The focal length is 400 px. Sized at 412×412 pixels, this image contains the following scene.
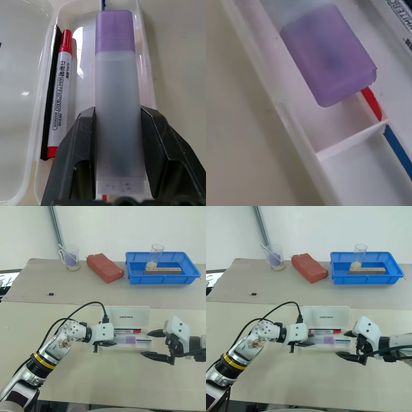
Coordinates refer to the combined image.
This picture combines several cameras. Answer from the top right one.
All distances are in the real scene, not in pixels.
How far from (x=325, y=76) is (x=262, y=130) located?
0.05 m

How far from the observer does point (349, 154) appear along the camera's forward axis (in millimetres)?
187

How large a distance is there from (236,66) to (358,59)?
0.07m

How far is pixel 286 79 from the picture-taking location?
19.9cm

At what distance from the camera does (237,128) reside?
0.19 m

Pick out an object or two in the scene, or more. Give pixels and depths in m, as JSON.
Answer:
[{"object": "case", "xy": [397, 176], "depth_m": 0.184}, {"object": "red marker", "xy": [408, 40], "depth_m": 0.204}, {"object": "purple marker", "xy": [298, 15], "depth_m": 0.165}]

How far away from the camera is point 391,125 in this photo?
188 millimetres

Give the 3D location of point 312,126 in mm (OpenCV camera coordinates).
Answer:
(1, 11, 191)

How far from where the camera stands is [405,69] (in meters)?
0.20

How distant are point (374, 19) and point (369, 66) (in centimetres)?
6.2

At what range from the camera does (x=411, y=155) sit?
18.3 cm

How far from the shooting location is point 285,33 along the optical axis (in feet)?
0.55

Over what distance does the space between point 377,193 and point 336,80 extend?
5.7cm

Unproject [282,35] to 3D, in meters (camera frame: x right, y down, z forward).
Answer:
(-0.011, -0.029, 0.170)

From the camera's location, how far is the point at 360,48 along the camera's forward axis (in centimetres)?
16.4
